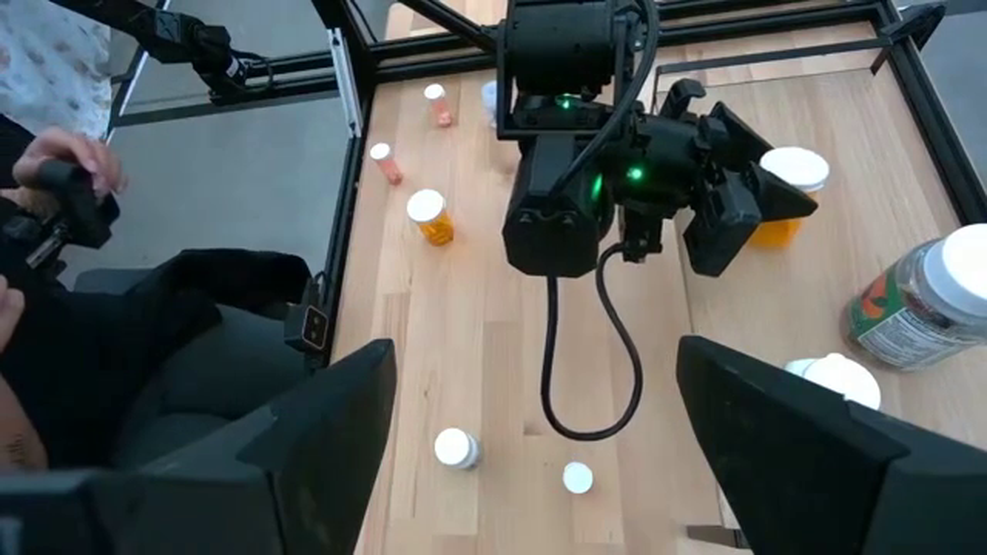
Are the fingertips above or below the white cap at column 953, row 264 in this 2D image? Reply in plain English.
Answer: In the 2D image, the fingertips are below the white cap at column 953, row 264.
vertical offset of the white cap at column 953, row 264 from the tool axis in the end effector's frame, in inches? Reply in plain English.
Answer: The up/down move of the end effector in its own frame that lines it up with the white cap at column 953, row 264 is 1.3 in down.
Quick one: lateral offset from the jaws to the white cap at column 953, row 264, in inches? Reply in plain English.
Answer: The left/right displacement of the white cap at column 953, row 264 relative to the tool tip is 9.6 in right.
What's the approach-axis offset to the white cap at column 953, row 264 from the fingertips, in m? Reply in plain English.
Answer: Along where the gripper points, the separation between its tips and the white cap at column 953, row 264 is 0.166 m.
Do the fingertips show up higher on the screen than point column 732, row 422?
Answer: Yes.
